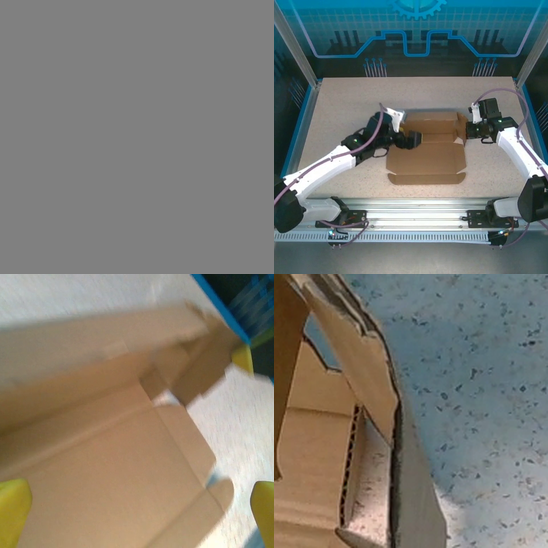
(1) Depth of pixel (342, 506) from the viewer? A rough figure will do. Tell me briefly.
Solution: The estimated depth of pixel (342, 506) from the camera is 24 centimeters.
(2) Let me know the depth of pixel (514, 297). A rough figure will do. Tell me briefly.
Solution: Along the camera's viewing axis, pixel (514, 297) is 25 centimeters out.
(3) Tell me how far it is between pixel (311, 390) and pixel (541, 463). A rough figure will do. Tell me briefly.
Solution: The direct distance between pixel (311, 390) and pixel (541, 463) works out to 10 centimeters.
